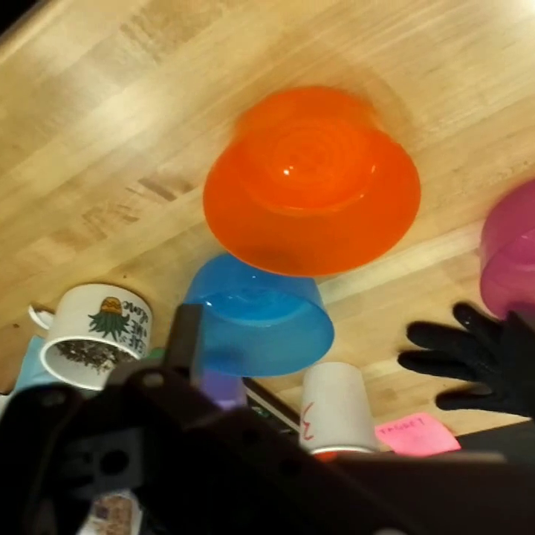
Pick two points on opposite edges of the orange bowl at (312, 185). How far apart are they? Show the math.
True size ≈ 11.6 cm
Edge pixels: (246, 110), (365, 265)
Size in the image = √((365 - 246)² + (265 - 110)²) = 195 px
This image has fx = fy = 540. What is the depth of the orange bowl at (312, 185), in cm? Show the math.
Distance from the camera = focal length × true size / size in the image = 540 × 11.6 / 195 = 32.1 cm
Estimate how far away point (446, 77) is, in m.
0.29
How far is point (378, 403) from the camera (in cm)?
58.1
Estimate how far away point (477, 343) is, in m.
0.46
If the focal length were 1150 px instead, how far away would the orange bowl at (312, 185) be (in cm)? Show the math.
Distance from the camera = focal length × true size / size in the image = 1150 × 11.6 / 195 = 68.4 cm
